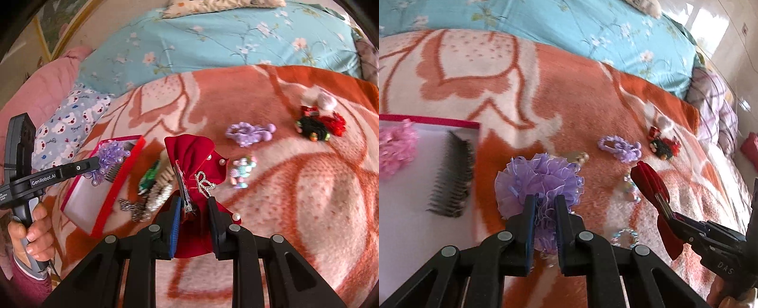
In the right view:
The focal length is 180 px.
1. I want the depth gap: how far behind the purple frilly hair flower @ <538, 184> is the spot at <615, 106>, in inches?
13.1 inches
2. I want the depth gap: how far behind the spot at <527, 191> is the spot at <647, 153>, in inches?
10.6 inches
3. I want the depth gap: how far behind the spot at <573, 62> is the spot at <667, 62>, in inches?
5.4 inches
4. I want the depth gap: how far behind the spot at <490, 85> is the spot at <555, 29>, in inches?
3.3 inches
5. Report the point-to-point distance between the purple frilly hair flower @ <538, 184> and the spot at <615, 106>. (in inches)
15.3 inches
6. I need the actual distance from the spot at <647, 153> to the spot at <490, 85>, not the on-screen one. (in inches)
14.6 inches
